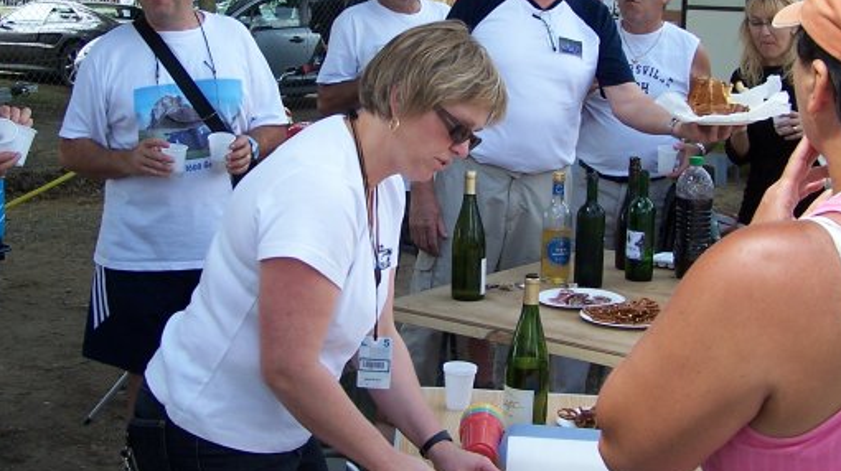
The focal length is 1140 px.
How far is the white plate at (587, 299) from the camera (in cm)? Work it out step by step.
Endpoints: (539, 298), (624, 298)
Actual span ≈ 27.3 cm
Apparent span = 624 - 539 = 85 px
Distance = focal length × actual span / apparent span = 1140 × 27.3 / 85 = 366.1 cm
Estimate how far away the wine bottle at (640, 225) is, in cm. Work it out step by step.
Endpoints: (642, 169), (636, 281)
Actual span ≈ 38.0 cm
Apparent span = √((642 - 636)² + (281 - 169)²) = 112 px
Distance = focal length × actual span / apparent span = 1140 × 38.0 / 112 = 386.8 cm
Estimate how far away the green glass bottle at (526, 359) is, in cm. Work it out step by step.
Endpoints: (534, 273), (524, 425)
Actual span ≈ 38.2 cm
Apparent span = √((534 - 524)² + (425 - 273)²) = 152 px
Distance = focal length × actual span / apparent span = 1140 × 38.2 / 152 = 286.5 cm
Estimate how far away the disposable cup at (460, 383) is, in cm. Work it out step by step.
Endpoints: (459, 360), (459, 411)
Actual span ≈ 12.3 cm
Apparent span = 411 - 360 = 51 px
Distance = focal length × actual span / apparent span = 1140 × 12.3 / 51 = 274.9 cm
